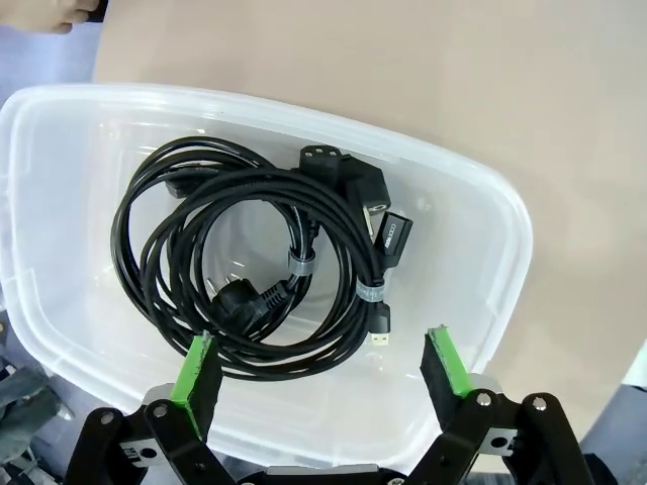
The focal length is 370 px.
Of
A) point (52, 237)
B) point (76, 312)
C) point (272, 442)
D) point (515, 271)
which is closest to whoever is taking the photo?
point (515, 271)

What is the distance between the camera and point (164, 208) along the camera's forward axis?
27.9cm

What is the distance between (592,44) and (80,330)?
1.596 feet

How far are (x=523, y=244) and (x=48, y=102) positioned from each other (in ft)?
0.906

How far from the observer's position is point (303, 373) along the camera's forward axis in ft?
0.826

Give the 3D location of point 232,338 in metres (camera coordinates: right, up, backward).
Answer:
(-0.066, -0.065, -0.254)

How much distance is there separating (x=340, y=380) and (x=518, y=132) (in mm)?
242

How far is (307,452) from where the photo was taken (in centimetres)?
21.8

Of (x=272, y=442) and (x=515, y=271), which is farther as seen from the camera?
(x=272, y=442)

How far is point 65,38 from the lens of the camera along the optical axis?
1089mm

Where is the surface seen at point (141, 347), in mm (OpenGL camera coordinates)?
(-153, -82, -274)

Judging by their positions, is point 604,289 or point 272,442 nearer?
point 272,442

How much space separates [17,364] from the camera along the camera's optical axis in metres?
1.810

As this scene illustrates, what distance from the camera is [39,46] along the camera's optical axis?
1108 mm

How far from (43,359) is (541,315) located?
41.8 cm

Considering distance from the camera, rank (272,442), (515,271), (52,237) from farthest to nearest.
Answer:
(52,237), (272,442), (515,271)

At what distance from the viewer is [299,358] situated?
268 mm

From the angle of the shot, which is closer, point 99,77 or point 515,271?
point 515,271

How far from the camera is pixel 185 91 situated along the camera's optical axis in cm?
15.3

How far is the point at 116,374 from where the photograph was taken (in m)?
0.236

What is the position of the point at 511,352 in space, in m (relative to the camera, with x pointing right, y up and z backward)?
(0.170, -0.094, -0.293)

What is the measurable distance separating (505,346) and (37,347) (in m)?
0.399

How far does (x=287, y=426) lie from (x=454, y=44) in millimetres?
297
